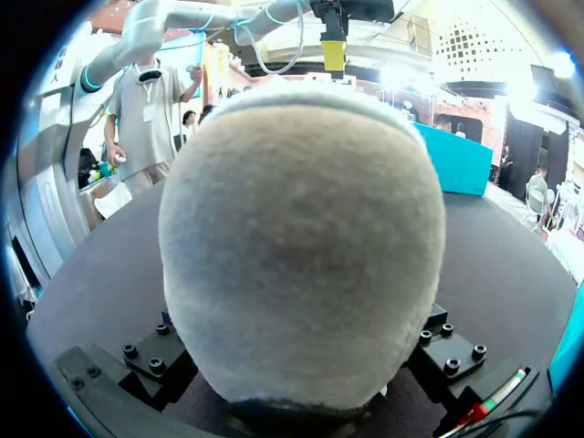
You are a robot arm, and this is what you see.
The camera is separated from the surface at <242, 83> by 165 in.
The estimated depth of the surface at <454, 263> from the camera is 6 in.
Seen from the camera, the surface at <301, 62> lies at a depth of 181 in.
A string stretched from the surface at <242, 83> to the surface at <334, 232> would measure 239 in.
